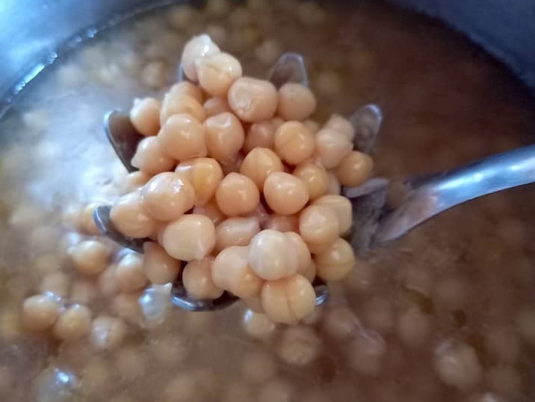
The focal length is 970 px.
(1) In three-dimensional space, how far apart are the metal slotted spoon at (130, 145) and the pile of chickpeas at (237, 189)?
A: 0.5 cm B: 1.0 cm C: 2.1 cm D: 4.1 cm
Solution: D: 4.1 cm
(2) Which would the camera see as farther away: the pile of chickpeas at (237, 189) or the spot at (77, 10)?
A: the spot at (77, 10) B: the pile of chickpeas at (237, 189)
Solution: A: the spot at (77, 10)
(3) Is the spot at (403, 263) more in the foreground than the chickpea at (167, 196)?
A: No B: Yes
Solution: A: No
